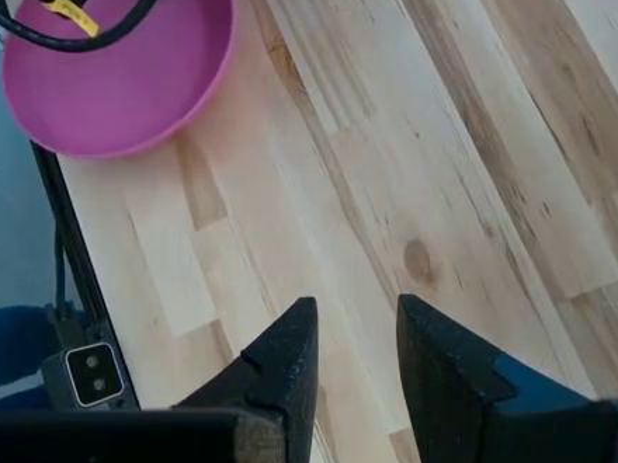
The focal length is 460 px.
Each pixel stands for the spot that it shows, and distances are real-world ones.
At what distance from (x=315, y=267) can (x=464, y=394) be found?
0.873 ft

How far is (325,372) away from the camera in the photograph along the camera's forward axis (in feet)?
1.068

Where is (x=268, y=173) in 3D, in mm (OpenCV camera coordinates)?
(-30, -44, 347)

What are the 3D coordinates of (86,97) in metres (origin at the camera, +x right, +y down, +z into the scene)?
(-0.193, -0.116, 0.397)

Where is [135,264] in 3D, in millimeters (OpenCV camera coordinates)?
(-144, 28, 378)

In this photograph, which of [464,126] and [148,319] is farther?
[148,319]

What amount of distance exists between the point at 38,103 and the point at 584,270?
0.438m

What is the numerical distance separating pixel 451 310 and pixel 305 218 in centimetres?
12.1

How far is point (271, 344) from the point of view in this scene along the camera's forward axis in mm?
77

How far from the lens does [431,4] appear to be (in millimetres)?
318

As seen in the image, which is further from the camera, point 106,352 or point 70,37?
point 70,37

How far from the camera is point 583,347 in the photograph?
27.8 cm

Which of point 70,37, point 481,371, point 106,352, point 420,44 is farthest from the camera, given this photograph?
point 70,37

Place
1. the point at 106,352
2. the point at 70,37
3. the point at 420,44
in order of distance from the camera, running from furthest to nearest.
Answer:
the point at 70,37 → the point at 106,352 → the point at 420,44

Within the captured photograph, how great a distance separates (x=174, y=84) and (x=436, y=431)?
359mm

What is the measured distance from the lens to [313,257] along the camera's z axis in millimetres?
333

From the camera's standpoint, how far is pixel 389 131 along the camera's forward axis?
1.056 ft

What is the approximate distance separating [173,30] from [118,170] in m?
0.125

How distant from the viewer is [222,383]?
6.4 centimetres

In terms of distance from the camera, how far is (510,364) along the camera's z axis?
0.070m

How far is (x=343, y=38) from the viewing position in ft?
1.103

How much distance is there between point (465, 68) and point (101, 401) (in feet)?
1.162

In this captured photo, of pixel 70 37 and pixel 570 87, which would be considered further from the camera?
pixel 70 37
